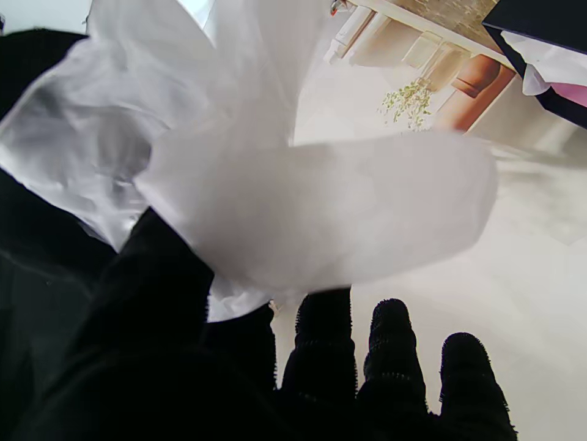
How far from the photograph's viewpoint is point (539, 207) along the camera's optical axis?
0.52 m

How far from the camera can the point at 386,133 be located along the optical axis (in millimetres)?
760

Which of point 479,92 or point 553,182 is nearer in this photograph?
point 553,182

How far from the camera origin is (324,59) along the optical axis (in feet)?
3.40

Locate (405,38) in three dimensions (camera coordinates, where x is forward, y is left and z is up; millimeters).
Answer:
(798, -267, 433)

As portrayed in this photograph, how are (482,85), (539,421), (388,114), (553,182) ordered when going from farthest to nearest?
(388,114) > (482,85) > (553,182) > (539,421)

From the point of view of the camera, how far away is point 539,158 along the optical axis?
53.0 centimetres

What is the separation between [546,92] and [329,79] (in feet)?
2.47

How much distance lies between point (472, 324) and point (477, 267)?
0.324 ft

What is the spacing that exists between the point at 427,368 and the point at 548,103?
0.47 meters

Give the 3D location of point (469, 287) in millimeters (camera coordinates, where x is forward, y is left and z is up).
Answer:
(578, -310, -118)

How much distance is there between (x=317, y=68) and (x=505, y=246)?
77.4 centimetres

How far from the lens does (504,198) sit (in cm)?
56.3

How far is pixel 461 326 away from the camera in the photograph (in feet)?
1.87

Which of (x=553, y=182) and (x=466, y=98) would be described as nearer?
(x=553, y=182)

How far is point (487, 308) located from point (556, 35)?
467 mm

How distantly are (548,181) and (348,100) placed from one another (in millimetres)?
525

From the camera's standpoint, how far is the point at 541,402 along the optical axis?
0.46 metres

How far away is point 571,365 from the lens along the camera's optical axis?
450 millimetres

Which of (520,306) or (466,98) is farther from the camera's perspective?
(466,98)

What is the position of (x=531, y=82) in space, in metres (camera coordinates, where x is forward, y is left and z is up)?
(0.283, -0.205, 0.118)

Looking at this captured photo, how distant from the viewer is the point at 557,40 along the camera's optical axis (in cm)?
19.8

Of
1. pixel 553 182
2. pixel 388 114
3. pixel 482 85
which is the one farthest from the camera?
pixel 388 114
